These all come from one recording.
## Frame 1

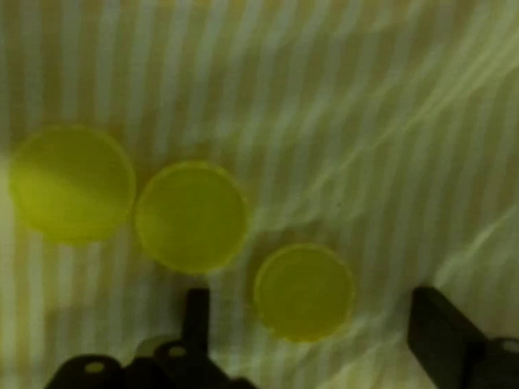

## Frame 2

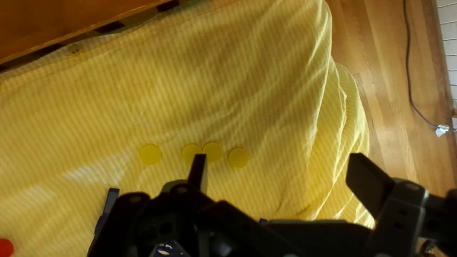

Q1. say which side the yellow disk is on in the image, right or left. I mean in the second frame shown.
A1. Left

